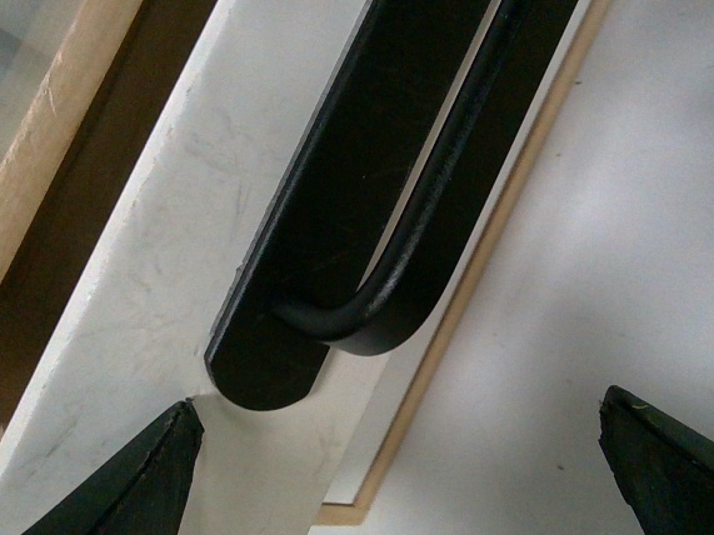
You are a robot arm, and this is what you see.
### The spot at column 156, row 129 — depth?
3.4 inches

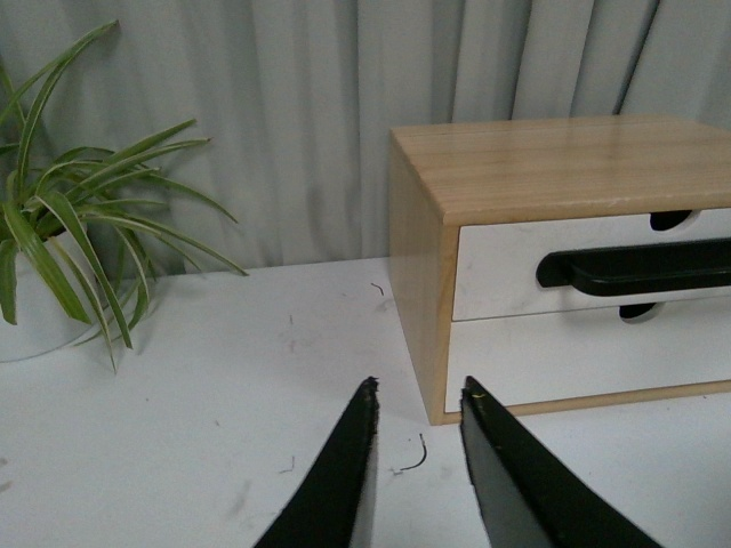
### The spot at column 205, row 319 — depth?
21.2 inches

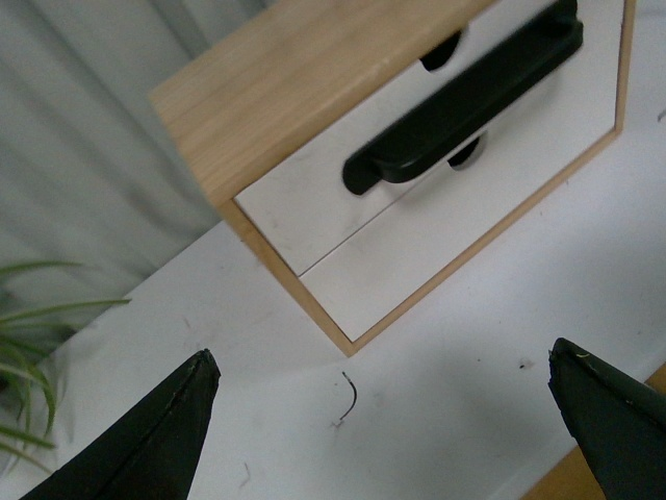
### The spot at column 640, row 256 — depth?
12.4 inches

